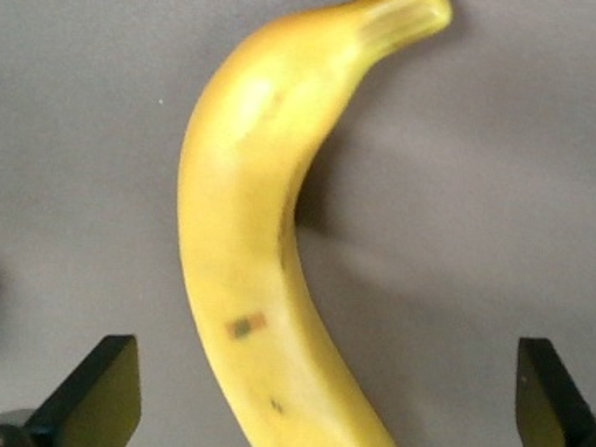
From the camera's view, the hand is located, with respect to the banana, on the right.
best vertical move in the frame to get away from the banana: down
